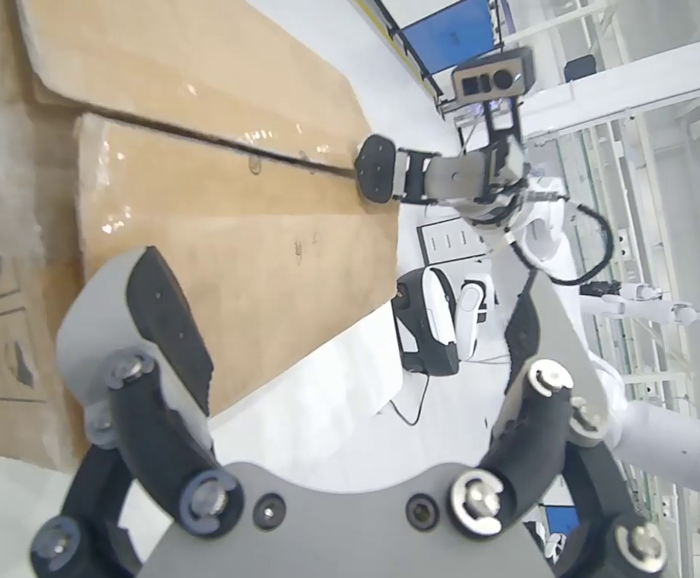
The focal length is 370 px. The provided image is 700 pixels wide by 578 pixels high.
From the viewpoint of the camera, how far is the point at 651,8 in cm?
545.0

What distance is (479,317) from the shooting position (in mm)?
2374

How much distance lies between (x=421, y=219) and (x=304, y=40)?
2.00m

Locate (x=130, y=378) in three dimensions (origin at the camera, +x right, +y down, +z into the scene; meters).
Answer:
(-0.046, 0.019, 0.075)

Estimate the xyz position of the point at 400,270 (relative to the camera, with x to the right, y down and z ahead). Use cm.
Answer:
(38.8, -14.5, 277.5)

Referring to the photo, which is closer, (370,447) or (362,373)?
(362,373)

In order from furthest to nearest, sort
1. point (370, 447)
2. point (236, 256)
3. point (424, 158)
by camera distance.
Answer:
point (370, 447), point (424, 158), point (236, 256)

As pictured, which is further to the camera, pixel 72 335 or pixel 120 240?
pixel 120 240

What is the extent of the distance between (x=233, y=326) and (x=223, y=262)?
0.03 m

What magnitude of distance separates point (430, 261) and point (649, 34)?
21.708 ft

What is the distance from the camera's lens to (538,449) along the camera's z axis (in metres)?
0.08

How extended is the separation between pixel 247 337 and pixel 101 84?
0.13 m

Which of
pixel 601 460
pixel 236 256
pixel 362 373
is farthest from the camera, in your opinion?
pixel 362 373

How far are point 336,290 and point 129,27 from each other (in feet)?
0.67

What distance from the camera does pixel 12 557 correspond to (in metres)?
0.21

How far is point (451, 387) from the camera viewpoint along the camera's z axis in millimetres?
3478

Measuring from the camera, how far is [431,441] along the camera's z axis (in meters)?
2.77

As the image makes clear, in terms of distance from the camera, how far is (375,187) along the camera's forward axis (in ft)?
1.01

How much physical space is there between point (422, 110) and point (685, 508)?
6.88 m

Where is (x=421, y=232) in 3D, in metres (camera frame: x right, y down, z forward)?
(0.657, -0.524, 3.323)

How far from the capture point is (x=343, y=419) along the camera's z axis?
1.885 feet

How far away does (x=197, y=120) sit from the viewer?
16.3cm

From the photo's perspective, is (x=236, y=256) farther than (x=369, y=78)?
No
